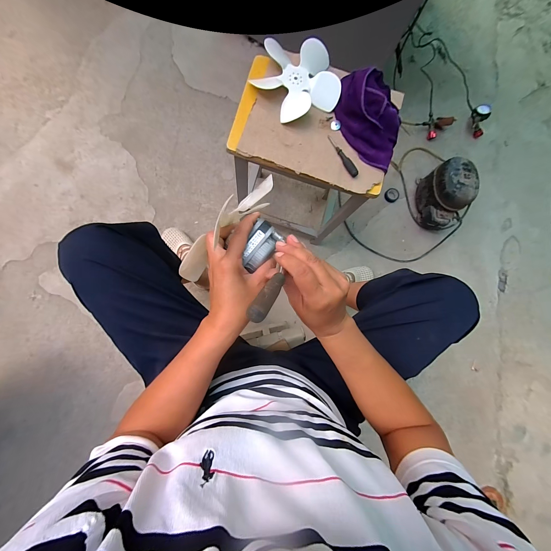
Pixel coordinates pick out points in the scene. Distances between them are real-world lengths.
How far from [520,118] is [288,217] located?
1125 millimetres

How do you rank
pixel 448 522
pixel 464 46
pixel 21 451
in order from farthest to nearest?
1. pixel 464 46
2. pixel 21 451
3. pixel 448 522

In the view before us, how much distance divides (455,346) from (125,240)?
116.3 centimetres

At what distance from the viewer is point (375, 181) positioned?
1.669 feet

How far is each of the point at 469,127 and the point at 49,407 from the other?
1.883 meters

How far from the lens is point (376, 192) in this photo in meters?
0.509

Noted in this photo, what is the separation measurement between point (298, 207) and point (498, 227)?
0.845 m

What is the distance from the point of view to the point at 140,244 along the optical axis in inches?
18.56

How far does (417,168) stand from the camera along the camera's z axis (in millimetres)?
1021

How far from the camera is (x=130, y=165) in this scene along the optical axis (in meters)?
0.901

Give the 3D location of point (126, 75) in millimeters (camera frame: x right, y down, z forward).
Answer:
(-576, -773, 939)

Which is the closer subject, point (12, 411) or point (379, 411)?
point (379, 411)

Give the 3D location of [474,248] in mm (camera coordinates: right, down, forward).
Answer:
(806, -111, 982)

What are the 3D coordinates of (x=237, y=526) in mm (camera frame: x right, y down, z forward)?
(-27, 178, 172)

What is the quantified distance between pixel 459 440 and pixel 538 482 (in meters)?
0.267

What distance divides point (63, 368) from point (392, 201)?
1.331m

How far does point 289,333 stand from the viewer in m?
0.597

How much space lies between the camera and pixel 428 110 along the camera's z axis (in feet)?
3.344

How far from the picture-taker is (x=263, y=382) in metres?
0.379

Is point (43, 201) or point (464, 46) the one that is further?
point (464, 46)

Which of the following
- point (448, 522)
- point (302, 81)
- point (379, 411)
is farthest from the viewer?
point (302, 81)

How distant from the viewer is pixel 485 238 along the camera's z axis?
100.8 centimetres

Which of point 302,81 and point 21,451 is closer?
point 302,81
